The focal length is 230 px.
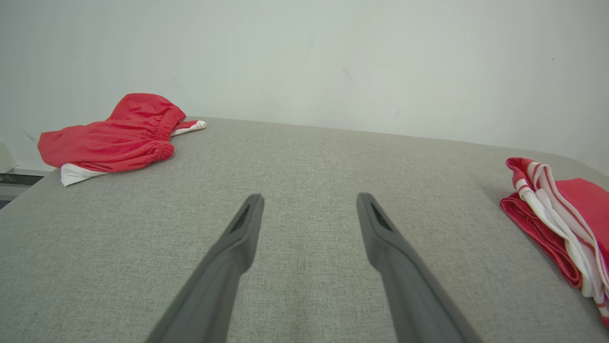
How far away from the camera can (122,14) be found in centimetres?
49.5

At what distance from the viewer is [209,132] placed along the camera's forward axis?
383 mm

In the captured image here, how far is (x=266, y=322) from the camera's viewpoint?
163mm

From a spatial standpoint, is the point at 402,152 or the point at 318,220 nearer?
the point at 318,220

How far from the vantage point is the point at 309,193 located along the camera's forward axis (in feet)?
0.872

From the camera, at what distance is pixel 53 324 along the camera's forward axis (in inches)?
5.78

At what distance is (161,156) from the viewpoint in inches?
11.45

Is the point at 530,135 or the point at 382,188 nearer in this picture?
the point at 382,188

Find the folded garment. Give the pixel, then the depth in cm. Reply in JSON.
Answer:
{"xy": [561, 215], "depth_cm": 22.9}

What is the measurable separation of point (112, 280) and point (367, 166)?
29.8 centimetres

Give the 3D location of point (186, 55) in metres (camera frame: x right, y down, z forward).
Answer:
(-0.281, -0.305, 0.546)

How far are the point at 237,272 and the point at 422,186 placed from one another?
0.283 meters

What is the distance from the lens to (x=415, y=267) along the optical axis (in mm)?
67

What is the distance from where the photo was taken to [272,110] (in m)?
0.626

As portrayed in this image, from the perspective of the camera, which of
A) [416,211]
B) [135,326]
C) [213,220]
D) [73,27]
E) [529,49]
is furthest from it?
[529,49]

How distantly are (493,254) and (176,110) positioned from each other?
1.514 ft

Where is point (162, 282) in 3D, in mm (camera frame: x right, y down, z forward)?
(-108, 77, 176)

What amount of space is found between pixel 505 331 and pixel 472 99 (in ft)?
2.119
